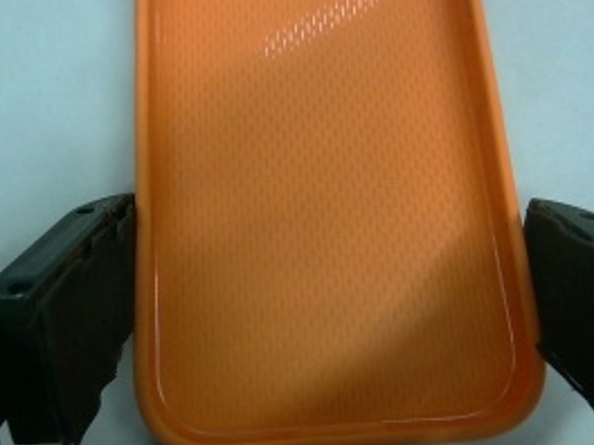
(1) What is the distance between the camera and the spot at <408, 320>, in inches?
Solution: 3.6 inches.
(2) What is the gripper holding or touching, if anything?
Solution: The gripper's two dark fingers are on either side of an orange tray and appear to be touching its edges.
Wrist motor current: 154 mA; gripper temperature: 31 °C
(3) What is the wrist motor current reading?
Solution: 154 mA
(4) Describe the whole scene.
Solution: An orange tray with a textured base and raised, rounded edges lies on a pale bluish surface. The dark fingers of a gripper are at its left and right sides. The tray is empty, with a shiny reflection near the top and shadows across it.
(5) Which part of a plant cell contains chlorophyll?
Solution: Chlorophyll is found in the chloroplasts.
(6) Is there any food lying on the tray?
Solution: No, there is no food on the tray.
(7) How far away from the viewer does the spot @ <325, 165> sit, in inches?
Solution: Roughly 3.9 inches from the viewpoint.
